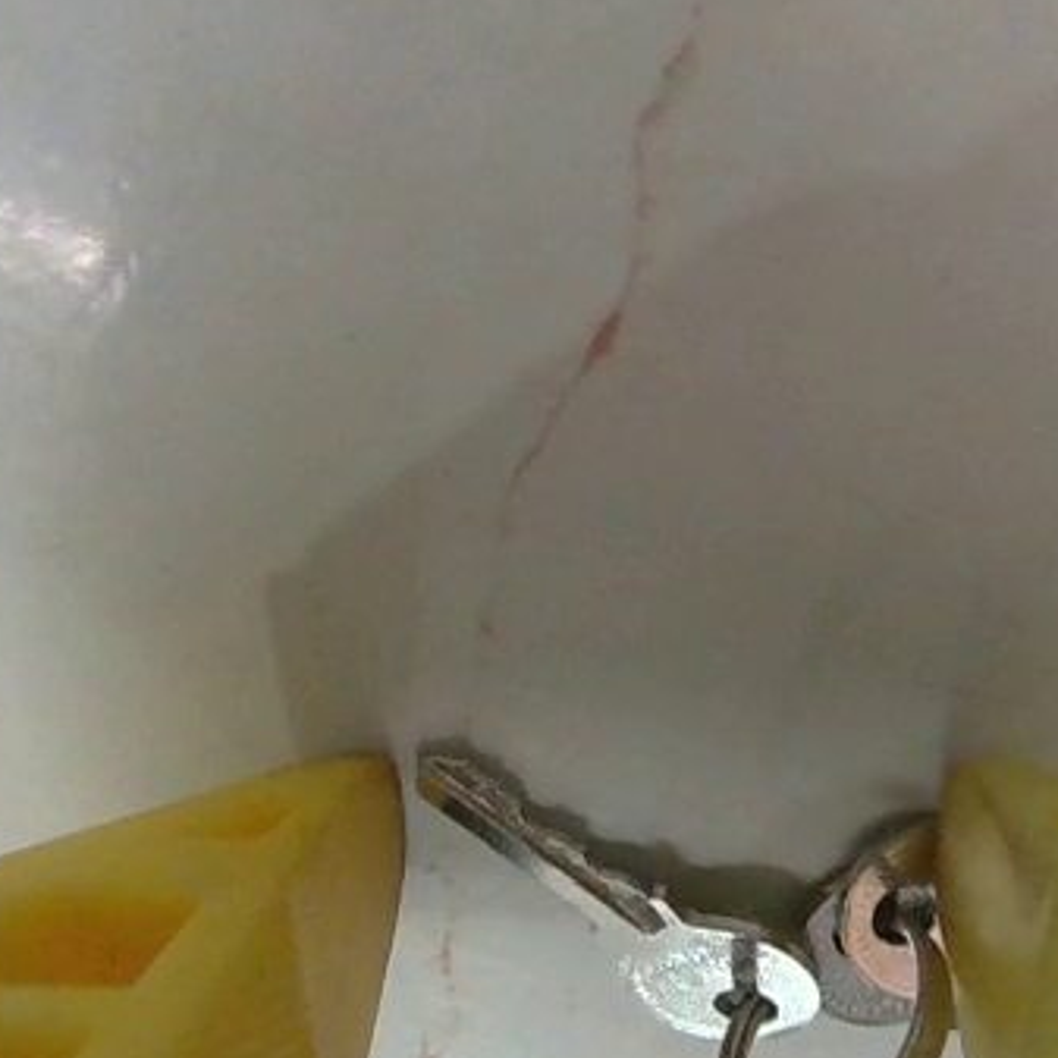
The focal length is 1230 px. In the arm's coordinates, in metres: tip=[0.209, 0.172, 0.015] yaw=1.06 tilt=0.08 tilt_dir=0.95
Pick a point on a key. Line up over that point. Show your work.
Key: pixel (695, 971)
Going straight down, the gripper lands at: (666, 808)
Offset right in the image ≈ 0.002 m
Offset up in the image ≈ -0.015 m
Image right, in the arm's axes = (cos(yaw), sin(yaw)) = (cos(1.06), sin(1.06)) = (0.489, 0.872)
Image up, in the arm's axes = (-sin(yaw), cos(yaw)) = (-0.872, 0.489)
Move = offset right · image right + offset up · image up = 0.002 · (0.489, 0.872) + (-0.015) · (-0.872, 0.489) = (0.014, -0.006) m
Goal = tip + move = (0.209, 0.172) + (0.014, -0.006) = (0.223, 0.166) m
Distance to move = √(0.014² + (-0.006)²) = 0.015 m
Lined up already (within 0.02 m)? 0.015 < 0.02, so yes
